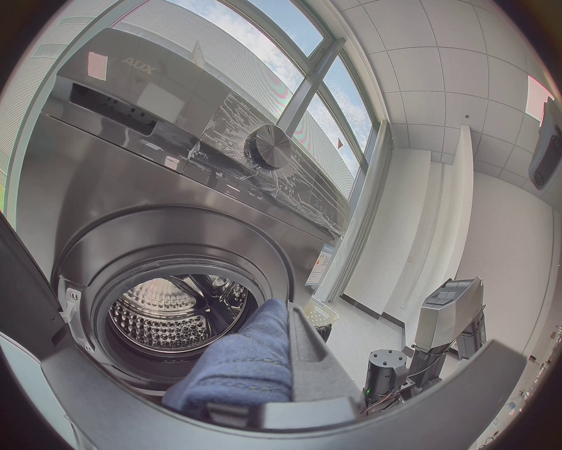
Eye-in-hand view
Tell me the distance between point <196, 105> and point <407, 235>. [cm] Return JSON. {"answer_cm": 258.6}
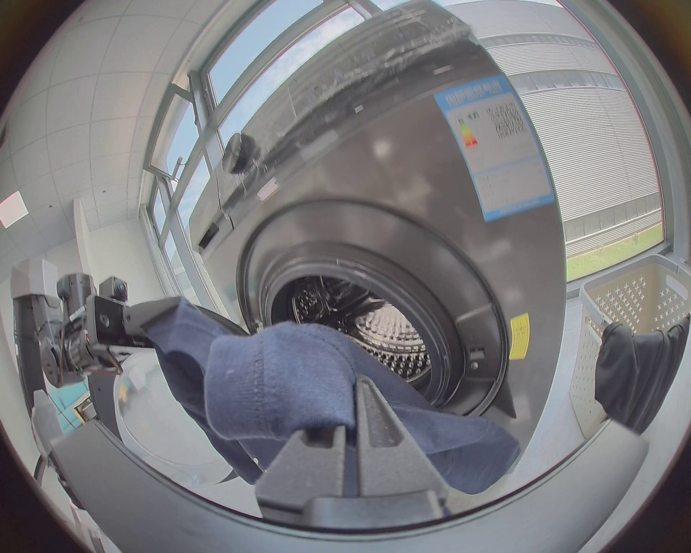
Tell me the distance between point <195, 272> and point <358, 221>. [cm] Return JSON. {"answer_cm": 262.3}
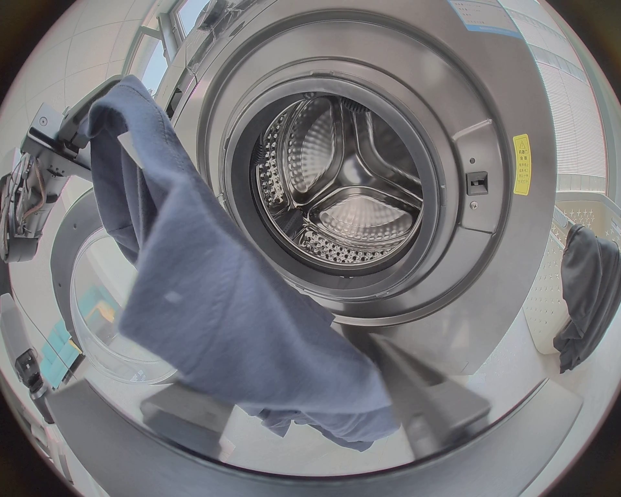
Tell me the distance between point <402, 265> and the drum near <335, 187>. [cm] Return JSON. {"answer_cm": 34.5}
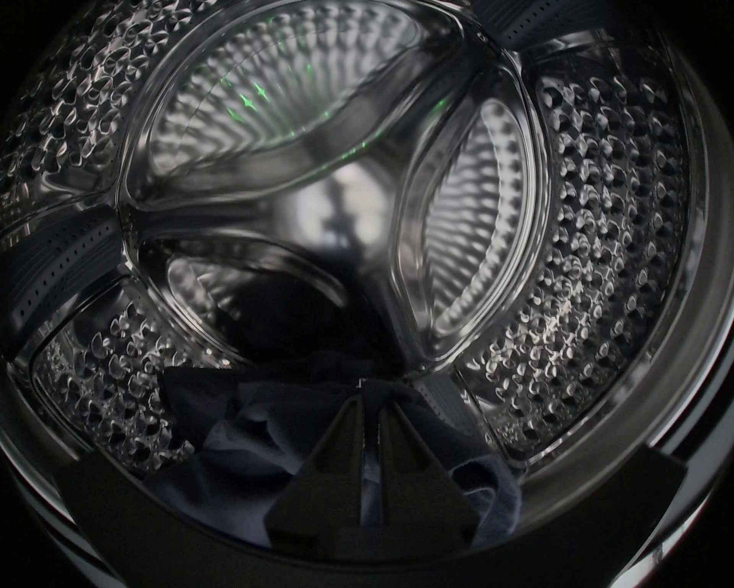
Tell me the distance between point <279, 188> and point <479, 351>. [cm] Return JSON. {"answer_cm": 31.0}
